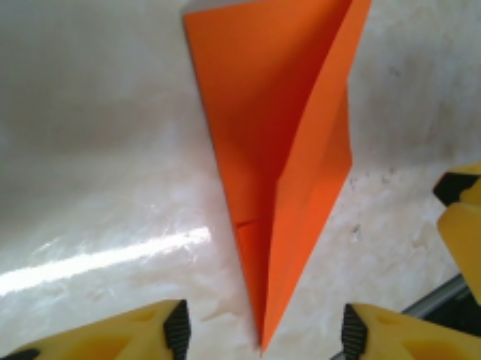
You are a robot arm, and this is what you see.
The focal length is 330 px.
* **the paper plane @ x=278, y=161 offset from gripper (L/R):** 0.6 cm right
